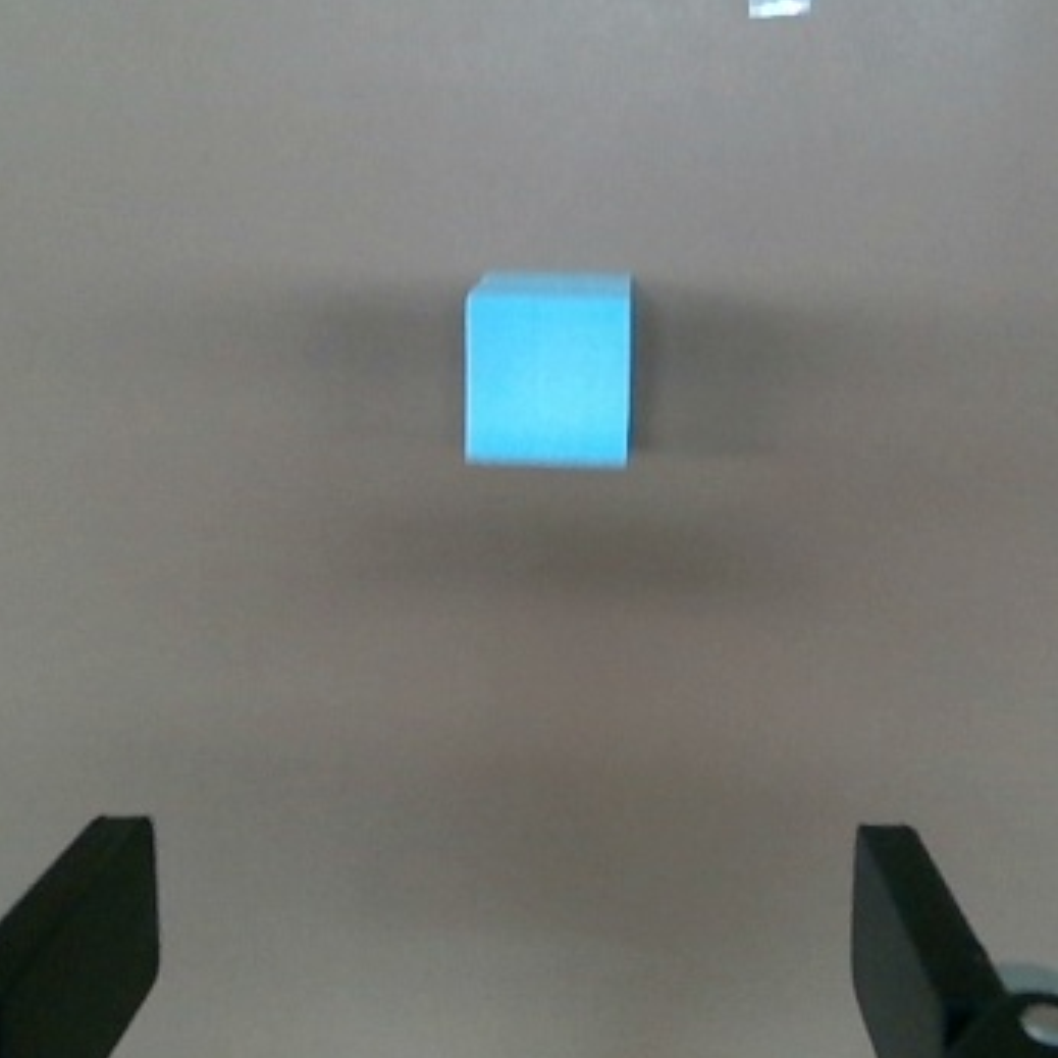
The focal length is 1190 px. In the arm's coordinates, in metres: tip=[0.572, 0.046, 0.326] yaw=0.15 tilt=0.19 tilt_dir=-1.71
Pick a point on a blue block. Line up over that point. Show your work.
Blue block: at (545, 331)
Spot straight below the gripper: (595, 370)
Gap right in the image ≈ -0.018 m
Gap up in the image ≈ 0.014 m
Image right, in the arm's axes = (cos(yaw), sin(yaw)) = (cos(0.15), sin(0.15)) = (0.989, 0.149)
Image up, in the arm's axes = (-sin(yaw), cos(yaw)) = (-0.149, 0.989)
Move = gap right * image right + gap up * image up = -0.018 * (0.989, 0.149) + 0.014 * (-0.149, 0.989) = (-0.020, 0.011) m
New position = tip + move = (0.572, 0.046) + (-0.020, 0.011) = (0.552, 0.057) m
Length of the move = sqrt((-0.020)^2 + 0.011^2) = 0.023 m
Lined up before the move (within 0.02 m)? 0.023 >= 0.02, so no
